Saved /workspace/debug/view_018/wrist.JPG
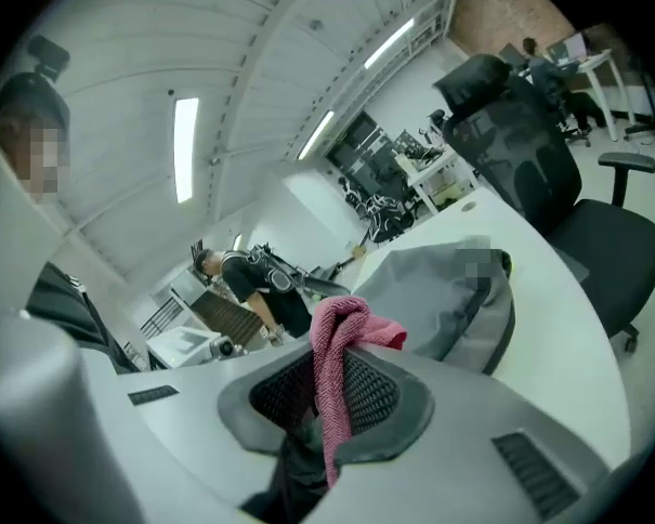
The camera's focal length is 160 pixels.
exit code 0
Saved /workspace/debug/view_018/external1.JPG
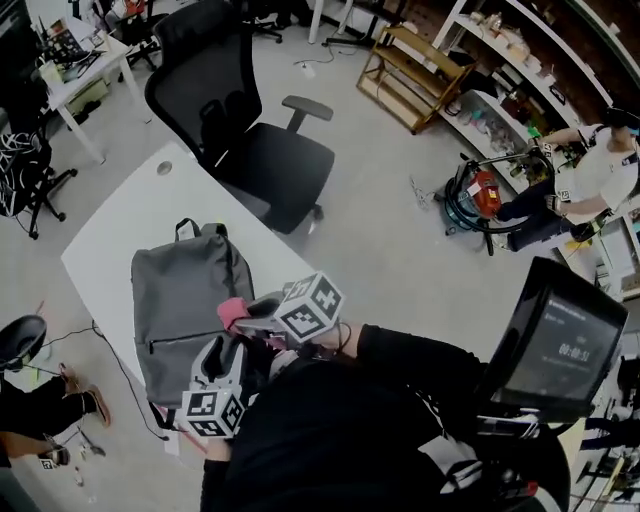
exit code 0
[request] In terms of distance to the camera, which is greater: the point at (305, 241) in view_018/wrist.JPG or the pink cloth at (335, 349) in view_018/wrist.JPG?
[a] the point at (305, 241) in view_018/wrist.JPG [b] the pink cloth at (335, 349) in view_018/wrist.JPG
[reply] a
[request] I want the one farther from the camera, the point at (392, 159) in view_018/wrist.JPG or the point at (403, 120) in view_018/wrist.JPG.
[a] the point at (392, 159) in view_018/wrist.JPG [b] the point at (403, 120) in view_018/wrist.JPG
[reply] a
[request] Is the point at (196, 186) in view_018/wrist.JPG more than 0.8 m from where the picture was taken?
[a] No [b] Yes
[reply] b
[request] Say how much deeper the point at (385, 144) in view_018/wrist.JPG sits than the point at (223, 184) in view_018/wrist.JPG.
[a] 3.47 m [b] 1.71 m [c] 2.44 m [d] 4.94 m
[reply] b
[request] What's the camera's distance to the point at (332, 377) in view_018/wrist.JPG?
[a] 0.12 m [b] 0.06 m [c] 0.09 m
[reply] c
